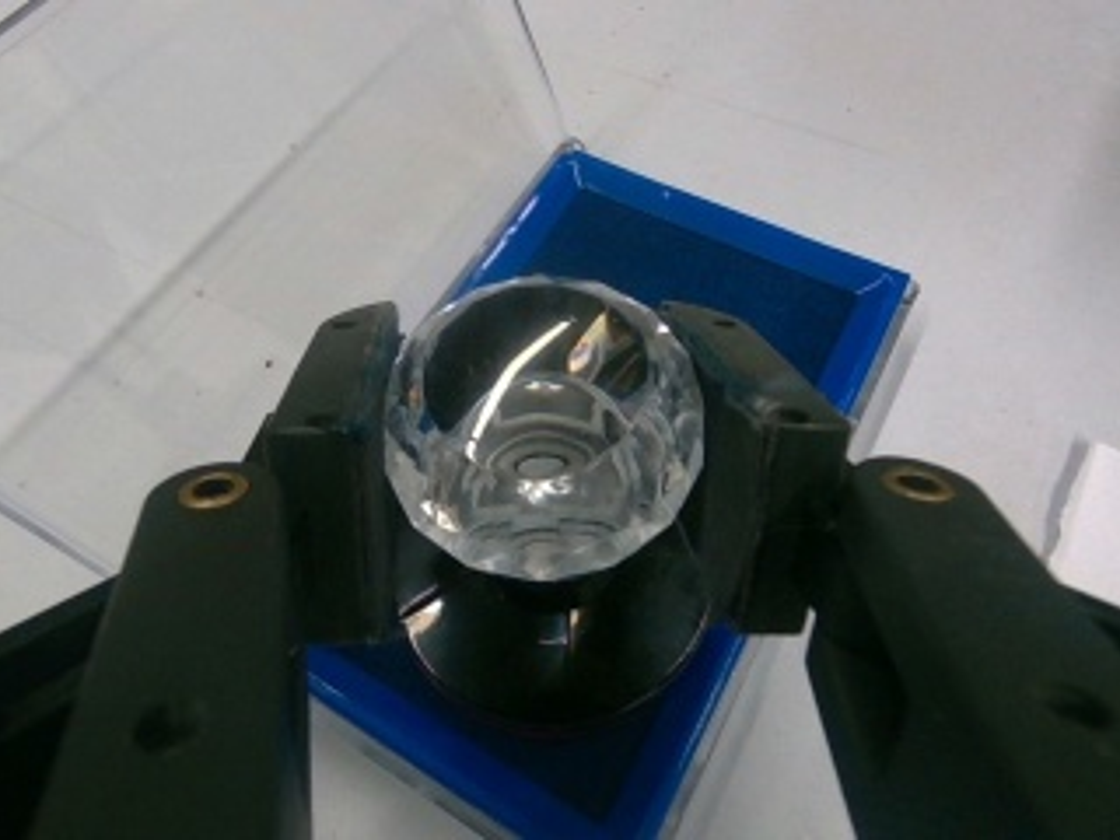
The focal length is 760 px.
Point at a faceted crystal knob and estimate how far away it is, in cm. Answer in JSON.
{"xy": [544, 393], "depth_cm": 8.5}
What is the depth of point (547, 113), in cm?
21.4
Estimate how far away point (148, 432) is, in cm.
17.2
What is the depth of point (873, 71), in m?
0.214
